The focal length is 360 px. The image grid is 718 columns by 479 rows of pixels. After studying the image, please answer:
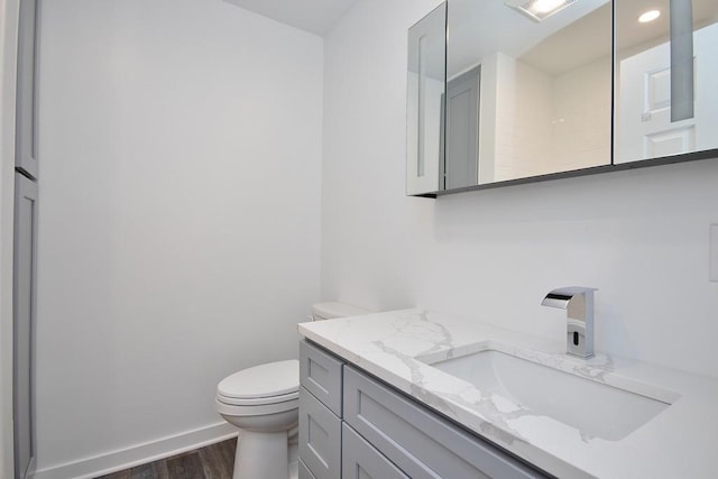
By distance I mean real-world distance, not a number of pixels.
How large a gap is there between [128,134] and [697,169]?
7.18 feet

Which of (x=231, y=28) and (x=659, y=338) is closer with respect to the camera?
(x=659, y=338)

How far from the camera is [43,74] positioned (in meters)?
1.61

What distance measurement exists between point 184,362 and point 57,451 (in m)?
0.61

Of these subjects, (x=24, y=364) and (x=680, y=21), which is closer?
(x=680, y=21)

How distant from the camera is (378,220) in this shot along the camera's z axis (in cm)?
183

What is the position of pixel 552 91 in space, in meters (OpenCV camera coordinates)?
(0.56, -0.43, 1.03)

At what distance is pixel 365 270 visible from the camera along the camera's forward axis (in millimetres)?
1921

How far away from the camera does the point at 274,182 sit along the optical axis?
2197mm

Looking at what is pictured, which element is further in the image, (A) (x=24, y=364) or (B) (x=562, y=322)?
(A) (x=24, y=364)

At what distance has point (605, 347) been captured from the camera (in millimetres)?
953

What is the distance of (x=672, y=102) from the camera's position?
2.59ft

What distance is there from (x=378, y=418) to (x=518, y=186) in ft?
2.72

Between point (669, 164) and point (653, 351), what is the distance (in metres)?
0.45

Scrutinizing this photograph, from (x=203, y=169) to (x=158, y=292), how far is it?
2.28 ft

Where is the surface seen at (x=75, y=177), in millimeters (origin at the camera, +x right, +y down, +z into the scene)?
(-1330, -290, 1679)

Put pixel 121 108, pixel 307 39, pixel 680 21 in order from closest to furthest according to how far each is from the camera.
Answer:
pixel 680 21, pixel 121 108, pixel 307 39

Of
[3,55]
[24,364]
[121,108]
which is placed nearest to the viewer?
[3,55]

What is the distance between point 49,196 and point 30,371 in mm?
767

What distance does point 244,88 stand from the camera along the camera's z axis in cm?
209

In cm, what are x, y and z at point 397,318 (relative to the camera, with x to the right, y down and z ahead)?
(14, 29, 134)

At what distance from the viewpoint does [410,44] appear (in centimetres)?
148

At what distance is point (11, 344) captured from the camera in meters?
1.16
